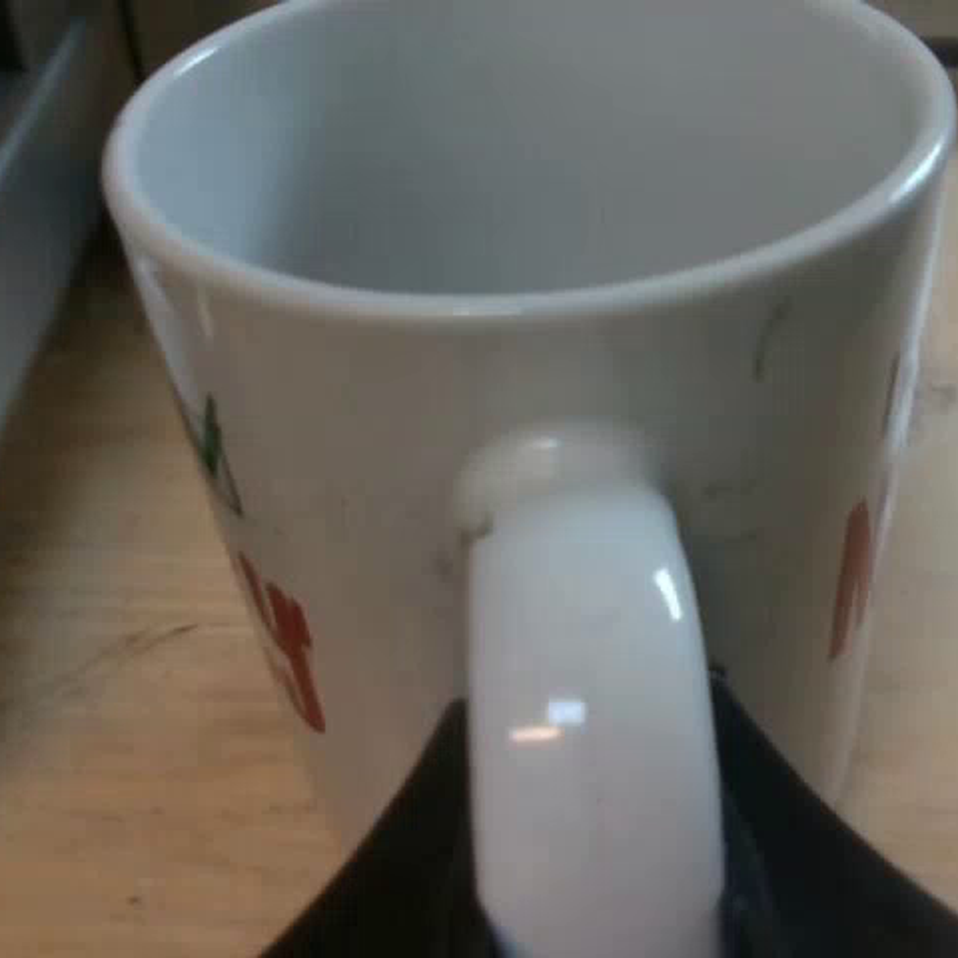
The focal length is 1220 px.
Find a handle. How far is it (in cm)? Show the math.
Pixel: (591, 713)
Edges: (471, 699), (707, 689)
Size in pixels = √((707 − 471)² + (699 − 689)²) = 236 px
Actual size ≈ 1.6 cm
Distance from the camera = focal length × actual size ÷ size in pixels = 1220 × 1.6 ÷ 236 = 8.3 cm
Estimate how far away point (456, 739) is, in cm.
8.7
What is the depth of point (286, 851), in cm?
17.5
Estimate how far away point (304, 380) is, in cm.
9.8
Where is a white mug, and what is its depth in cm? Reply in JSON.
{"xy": [595, 474], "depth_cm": 9.7}
